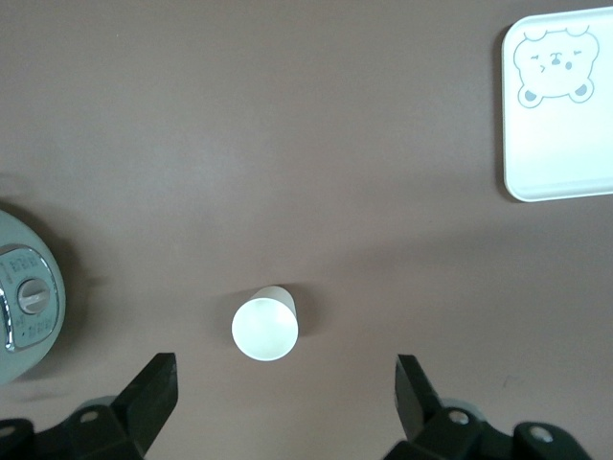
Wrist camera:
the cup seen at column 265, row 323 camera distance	42.7 centimeters.
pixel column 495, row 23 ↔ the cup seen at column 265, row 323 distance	45.5 centimeters.
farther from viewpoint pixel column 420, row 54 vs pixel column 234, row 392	Pixel column 234, row 392.
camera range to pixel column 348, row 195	48.6 centimeters.
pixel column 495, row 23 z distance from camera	44.9 centimeters.
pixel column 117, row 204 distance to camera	49.3 centimeters.
